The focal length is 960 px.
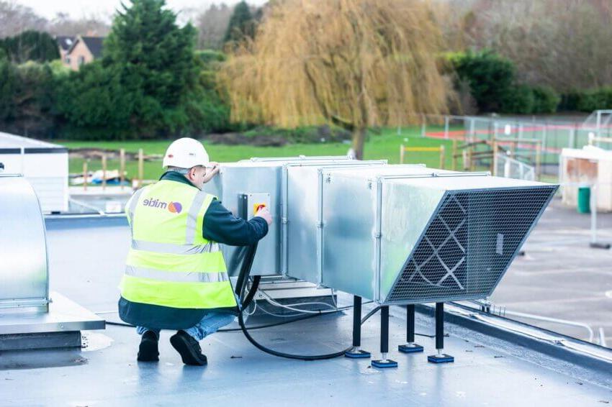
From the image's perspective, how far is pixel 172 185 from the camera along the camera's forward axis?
6.11 m

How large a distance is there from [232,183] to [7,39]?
199 ft

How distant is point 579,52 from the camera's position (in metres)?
25.4

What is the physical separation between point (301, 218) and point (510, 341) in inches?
69.1

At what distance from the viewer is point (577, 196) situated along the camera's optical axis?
3609 centimetres

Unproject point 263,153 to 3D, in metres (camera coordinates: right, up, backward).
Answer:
(-2.70, 3.16, -60.50)

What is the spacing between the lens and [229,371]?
6.12 m

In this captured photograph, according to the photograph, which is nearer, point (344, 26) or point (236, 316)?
point (236, 316)

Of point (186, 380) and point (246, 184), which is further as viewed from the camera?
point (246, 184)

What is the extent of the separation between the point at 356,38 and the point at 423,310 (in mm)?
38039

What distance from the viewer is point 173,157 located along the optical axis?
20.1 feet

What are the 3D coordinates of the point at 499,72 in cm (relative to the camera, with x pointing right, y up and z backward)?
(1220, 829, -6047)

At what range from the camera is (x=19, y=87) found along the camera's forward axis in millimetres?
60750

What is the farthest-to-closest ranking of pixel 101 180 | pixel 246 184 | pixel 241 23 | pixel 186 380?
pixel 241 23, pixel 101 180, pixel 246 184, pixel 186 380

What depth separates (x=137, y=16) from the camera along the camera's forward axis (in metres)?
64.4

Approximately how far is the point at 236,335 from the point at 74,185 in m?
38.2

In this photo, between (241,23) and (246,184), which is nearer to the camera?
(246,184)

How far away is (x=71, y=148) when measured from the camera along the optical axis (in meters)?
58.6

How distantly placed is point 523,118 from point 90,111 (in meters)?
28.7

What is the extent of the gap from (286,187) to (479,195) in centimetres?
165

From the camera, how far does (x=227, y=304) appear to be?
616 cm

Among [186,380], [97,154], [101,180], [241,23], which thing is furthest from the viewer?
[241,23]

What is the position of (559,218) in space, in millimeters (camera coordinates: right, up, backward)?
(8805, -512, -33250)
